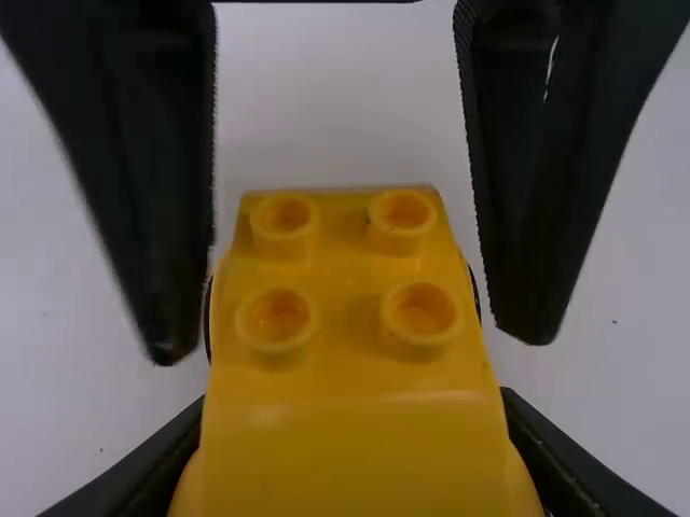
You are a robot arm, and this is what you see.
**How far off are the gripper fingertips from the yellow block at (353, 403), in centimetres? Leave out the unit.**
5.1

